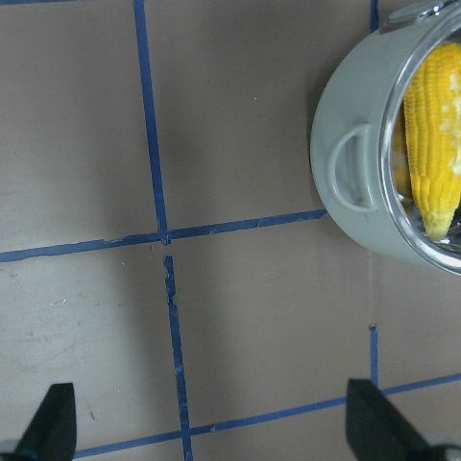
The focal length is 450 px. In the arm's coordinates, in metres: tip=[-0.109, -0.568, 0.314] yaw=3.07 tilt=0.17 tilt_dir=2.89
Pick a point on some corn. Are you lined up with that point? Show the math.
Corn: at (435, 96)
Going straight down, the gripper lands at: (135, 245)
Gap right in the picture ≈ 0.263 m
Gap up in the picture ≈ 0.138 m
Picture right, in the arm's axes = (cos(yaw), sin(yaw)) = (cos(3.07), sin(3.07)) = (-0.997, 0.072)
Picture up, in the arm's axes = (-sin(yaw), cos(yaw)) = (-0.072, -0.997)
Move = gap right × picture right + gap up × picture up = 0.263 × (-0.997, 0.072) + 0.138 × (-0.072, -0.997) = (-0.272, -0.119) m
Goal = tip + move = (-0.109, -0.568) + (-0.272, -0.119) = (-0.381, -0.687) m
Length of the move = √((-0.272)² + (-0.119)²) = 0.297 m
Lined up (within 0.02 m)? 0.297 ≥ 0.02, so no
